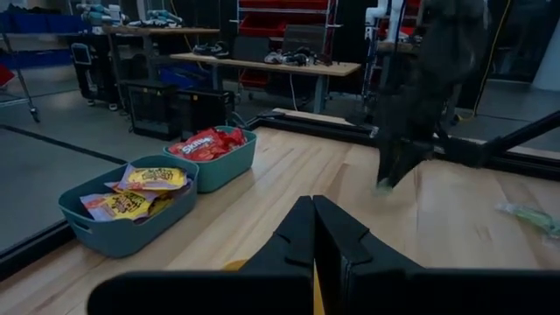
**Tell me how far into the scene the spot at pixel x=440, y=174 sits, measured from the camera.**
approximately 0.537 metres

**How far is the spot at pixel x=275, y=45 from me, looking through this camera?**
approximately 3.216 metres

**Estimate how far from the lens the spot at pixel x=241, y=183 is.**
approximately 0.482 metres

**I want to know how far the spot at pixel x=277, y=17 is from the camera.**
approximately 3.440 metres

